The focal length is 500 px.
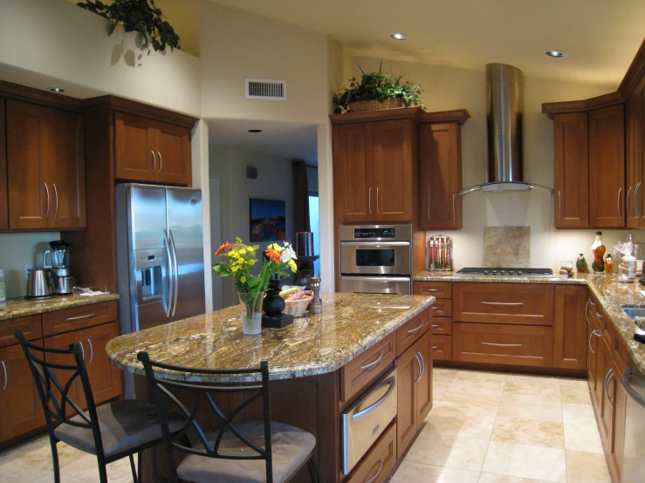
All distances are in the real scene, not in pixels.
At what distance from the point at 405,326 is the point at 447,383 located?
5.98ft

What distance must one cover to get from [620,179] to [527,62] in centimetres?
130

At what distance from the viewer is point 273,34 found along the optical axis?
4.64 metres

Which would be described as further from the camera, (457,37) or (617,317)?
(457,37)

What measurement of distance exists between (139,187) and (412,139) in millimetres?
2494

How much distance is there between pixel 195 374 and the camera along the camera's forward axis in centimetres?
169

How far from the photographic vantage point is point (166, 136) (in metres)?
4.28

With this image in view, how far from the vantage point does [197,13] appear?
4512mm

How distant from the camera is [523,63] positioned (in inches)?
177

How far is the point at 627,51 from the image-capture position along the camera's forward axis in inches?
144

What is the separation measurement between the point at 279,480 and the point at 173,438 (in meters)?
0.42

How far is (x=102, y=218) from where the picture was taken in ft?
12.6

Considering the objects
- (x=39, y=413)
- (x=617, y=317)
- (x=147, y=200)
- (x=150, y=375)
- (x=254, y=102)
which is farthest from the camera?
(x=254, y=102)

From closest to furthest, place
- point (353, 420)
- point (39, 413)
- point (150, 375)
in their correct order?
point (150, 375) → point (353, 420) → point (39, 413)

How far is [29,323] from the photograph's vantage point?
10.5ft

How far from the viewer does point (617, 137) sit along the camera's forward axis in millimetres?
4340

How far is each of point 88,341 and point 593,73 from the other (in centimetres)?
466

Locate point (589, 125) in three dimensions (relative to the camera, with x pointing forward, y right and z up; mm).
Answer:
(4492, 2389, 1042)

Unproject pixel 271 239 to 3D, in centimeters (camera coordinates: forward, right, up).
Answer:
(694, -71, 3)

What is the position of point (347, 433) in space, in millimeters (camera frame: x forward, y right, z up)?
(2002, 101, -767)

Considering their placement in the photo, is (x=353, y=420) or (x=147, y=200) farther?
(x=147, y=200)

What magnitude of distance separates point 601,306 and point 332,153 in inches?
111

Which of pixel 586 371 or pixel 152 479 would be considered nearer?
pixel 152 479
